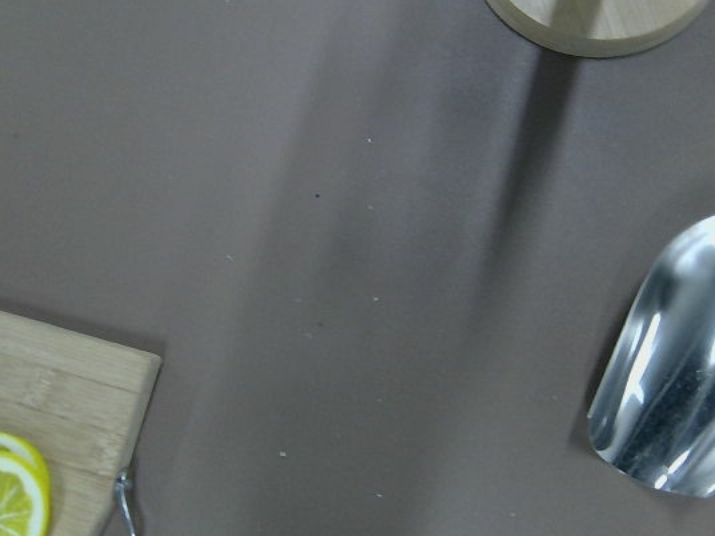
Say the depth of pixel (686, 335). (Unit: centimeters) 29.6 cm
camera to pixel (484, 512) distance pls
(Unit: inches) 12.6 in
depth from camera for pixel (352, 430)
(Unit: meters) 0.332 m
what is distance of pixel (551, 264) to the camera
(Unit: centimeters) 33.6 cm
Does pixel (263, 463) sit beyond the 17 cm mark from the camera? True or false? true
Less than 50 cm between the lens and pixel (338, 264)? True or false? true
